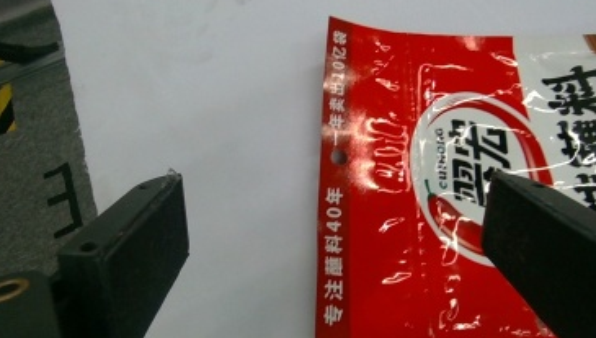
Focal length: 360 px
Operator: How far is the point at (276,15) from where the picture was taken? Answer in cm.
Robot: Estimated at 22.6 centimeters.
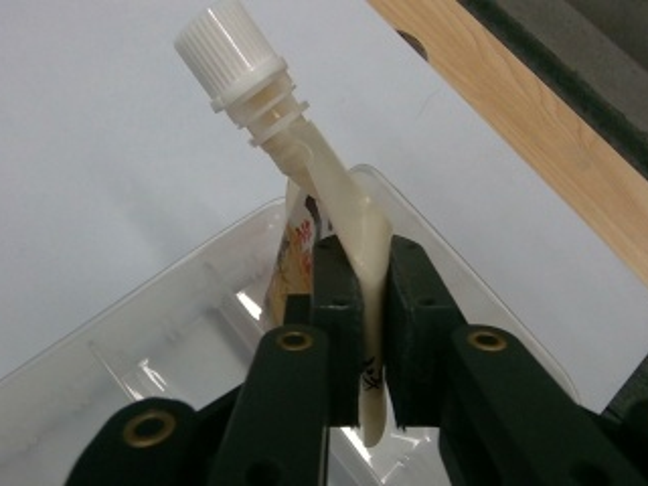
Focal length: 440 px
Operator: How far is the point at (92,325) from where the picture was taken? Answer in cm.
Robot: Estimated at 17.3 centimeters.
